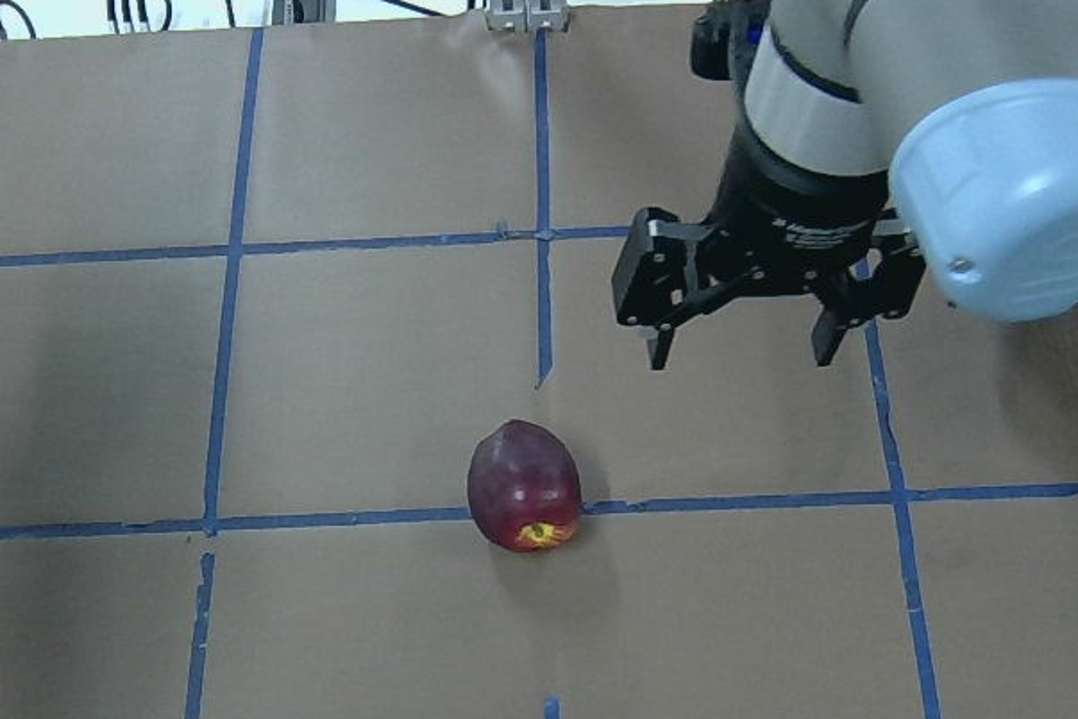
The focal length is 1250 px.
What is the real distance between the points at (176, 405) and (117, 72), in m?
0.349
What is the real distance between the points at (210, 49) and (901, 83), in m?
0.846
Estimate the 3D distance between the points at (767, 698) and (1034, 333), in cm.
34.8
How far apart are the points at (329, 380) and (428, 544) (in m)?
0.162
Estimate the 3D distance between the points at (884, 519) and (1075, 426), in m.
0.160
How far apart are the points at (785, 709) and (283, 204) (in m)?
0.560
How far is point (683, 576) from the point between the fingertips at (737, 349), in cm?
21.9
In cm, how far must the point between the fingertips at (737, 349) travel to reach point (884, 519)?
24.5
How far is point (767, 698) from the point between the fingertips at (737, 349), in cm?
25.5
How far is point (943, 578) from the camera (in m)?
0.845
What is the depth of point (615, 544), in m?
0.870
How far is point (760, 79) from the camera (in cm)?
50.5
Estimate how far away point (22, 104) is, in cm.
107.6
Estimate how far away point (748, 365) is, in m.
0.920
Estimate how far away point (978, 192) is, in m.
0.364
